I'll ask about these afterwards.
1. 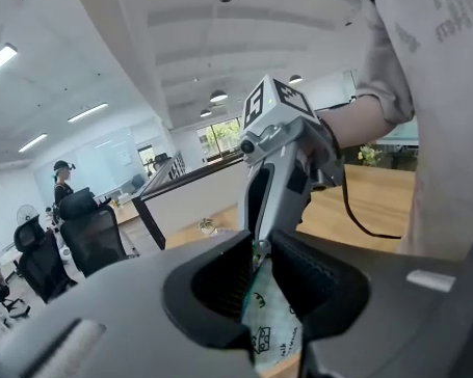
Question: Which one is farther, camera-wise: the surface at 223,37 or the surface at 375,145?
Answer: Between the surface at 223,37 and the surface at 375,145, the more distant from the lens is the surface at 223,37.

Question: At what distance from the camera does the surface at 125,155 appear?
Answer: The camera sees the surface at 125,155 at a depth of 4.73 m.

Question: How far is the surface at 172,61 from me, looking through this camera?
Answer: The distance from the camera to the surface at 172,61 is 3.47 m.

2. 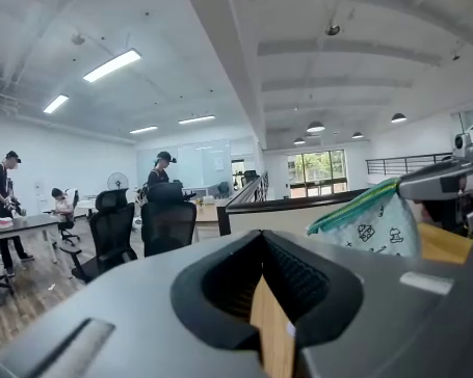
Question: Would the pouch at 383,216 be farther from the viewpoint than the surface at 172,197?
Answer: Nope

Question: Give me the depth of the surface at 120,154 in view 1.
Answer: The surface at 120,154 in view 1 sits 4.64 m from the camera.

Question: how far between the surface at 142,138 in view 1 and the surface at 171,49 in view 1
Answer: The estimated distance from the surface at 171,49 in view 1 to the surface at 142,138 in view 1 is 3.13 m.

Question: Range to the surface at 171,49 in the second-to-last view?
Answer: The surface at 171,49 in the second-to-last view appears at a camera distance of 2.96 m.

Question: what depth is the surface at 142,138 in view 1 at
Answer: Along the camera's viewing axis, the surface at 142,138 in view 1 is 5.02 m out.

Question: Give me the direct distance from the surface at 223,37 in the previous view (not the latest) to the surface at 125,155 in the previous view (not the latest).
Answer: The distance of the surface at 223,37 in the previous view (not the latest) from the surface at 125,155 in the previous view (not the latest) is about 4.73 m.

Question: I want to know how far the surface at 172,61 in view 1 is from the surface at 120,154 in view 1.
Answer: Measured point to point, the surface at 172,61 in view 1 and the surface at 120,154 in view 1 are 3.38 m apart.

